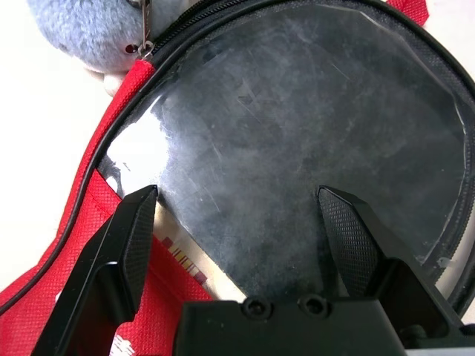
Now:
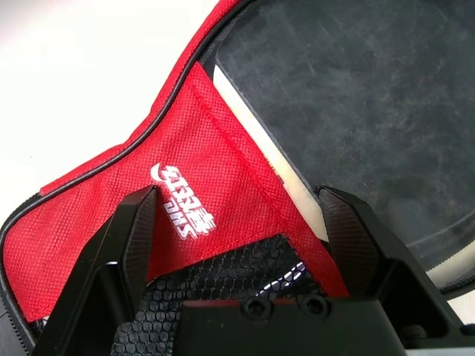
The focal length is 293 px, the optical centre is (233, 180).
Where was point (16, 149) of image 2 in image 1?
out of view
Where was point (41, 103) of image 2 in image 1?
out of view
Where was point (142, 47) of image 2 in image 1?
[47, 152]
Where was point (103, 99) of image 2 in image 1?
[12, 213]
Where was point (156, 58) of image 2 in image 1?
[64, 162]
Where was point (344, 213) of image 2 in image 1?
on the gripper
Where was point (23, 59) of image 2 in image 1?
out of view
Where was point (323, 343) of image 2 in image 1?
on the gripper
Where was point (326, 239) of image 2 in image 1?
hidden
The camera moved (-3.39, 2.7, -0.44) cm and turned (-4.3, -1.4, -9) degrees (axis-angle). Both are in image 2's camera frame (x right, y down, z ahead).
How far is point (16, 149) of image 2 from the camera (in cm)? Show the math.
Match in image 1: out of view, so can't triangulate
Estimated depth ≈ 13.3 cm
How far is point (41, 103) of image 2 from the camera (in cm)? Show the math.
Match in image 1: out of view, so can't triangulate
Estimated depth ≈ 13.4 cm
